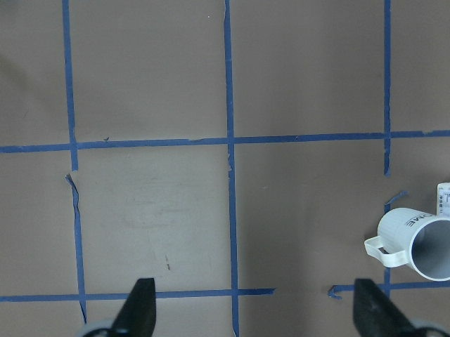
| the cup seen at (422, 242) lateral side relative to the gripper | Right |
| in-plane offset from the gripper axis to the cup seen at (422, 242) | Right: 28.6 centimetres, then down: 9.3 centimetres |
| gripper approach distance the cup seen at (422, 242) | 33.5 centimetres |
